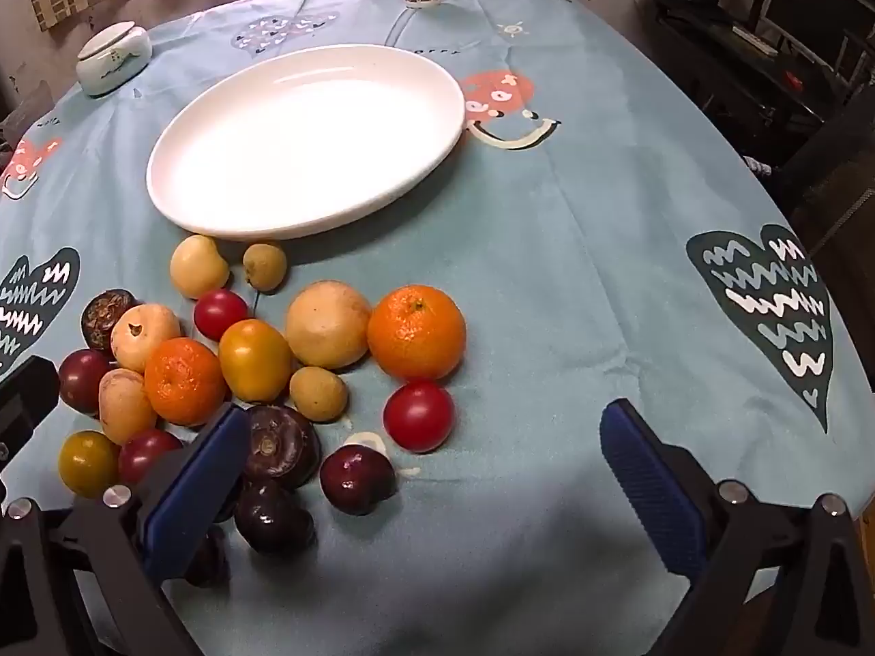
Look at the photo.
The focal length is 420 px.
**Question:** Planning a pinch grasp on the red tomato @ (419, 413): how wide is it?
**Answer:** Looks like 32 mm.

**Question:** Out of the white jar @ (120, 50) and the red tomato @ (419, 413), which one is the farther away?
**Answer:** The white jar is the farther one.

